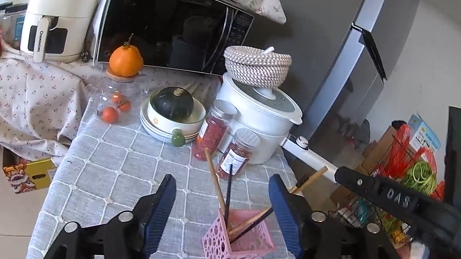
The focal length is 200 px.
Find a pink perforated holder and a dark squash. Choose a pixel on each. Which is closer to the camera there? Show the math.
Pink perforated holder: at (221, 254), depth ≈ 23.5 cm
Dark squash: at (173, 103), depth ≈ 46.1 cm
Comparison: 23.5 < 46.1
Closer: pink perforated holder
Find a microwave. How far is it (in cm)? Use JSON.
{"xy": [180, 25], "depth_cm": 49.0}
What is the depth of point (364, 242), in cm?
5.6
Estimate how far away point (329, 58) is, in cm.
56.6
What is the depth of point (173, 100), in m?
0.46
